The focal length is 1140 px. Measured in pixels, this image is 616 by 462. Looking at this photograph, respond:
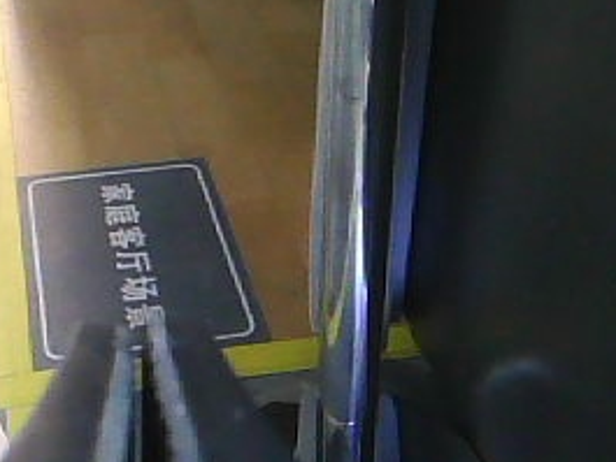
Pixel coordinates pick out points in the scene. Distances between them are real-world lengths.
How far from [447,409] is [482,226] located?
33.1 centimetres

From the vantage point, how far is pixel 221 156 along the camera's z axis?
189.6 cm

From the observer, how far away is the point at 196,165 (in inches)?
73.70

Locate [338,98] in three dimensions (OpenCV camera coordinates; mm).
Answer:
(30, -130, 1133)

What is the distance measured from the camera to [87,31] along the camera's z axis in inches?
88.95

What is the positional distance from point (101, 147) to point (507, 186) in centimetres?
98.5

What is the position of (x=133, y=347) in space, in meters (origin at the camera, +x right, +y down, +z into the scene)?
(-0.016, 0.011, 0.108)

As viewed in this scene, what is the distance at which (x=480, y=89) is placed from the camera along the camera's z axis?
3.574ft

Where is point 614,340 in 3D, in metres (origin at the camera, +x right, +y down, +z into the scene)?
(0.232, 0.081, 0.951)

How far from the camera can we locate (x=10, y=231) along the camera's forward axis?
1.699 meters

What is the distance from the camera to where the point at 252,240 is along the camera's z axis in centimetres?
172.0

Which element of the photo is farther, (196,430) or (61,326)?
(61,326)

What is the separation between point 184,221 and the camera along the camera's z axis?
5.722 ft

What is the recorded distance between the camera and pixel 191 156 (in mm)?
1891

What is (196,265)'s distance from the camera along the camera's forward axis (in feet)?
5.446

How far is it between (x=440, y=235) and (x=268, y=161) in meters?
0.652

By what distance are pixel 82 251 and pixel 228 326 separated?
26.6 centimetres

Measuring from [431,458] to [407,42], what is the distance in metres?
0.525

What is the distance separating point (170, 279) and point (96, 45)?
29.50 inches
